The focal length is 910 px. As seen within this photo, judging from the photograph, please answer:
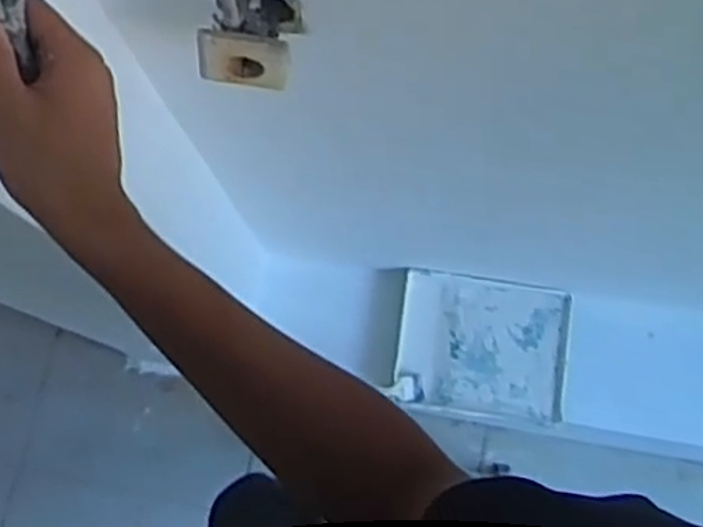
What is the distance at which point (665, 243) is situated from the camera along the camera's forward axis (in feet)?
5.461

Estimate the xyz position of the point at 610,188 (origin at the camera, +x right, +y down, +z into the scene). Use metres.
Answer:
(0.466, -0.135, 1.618)

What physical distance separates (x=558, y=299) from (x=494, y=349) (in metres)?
0.167

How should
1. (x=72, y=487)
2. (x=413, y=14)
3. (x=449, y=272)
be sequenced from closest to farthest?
(x=413, y=14) < (x=449, y=272) < (x=72, y=487)

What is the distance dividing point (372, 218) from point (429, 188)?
0.146 metres

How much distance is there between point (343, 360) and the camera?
186.4 cm

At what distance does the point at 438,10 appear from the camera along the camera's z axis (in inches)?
59.90

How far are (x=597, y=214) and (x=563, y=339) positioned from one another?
287 millimetres

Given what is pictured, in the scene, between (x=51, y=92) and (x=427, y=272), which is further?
(x=427, y=272)

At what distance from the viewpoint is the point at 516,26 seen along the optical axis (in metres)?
1.426

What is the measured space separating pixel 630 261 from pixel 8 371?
158.8cm

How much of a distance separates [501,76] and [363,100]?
0.305 m

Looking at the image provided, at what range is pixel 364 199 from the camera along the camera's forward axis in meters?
1.845

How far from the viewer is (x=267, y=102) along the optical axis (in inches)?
69.95

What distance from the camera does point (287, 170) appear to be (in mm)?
1840

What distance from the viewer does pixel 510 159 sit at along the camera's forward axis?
1.669 metres

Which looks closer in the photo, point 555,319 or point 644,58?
point 644,58

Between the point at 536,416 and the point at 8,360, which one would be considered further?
the point at 8,360

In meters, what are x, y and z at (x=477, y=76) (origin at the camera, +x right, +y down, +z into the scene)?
(0.217, -0.323, 1.558)

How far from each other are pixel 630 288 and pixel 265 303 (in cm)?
73.1

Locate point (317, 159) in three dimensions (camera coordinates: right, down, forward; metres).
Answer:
(-0.067, -0.208, 1.825)

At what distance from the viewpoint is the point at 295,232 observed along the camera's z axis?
6.219ft

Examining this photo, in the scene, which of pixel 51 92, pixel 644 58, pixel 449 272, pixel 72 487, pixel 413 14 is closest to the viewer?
pixel 51 92
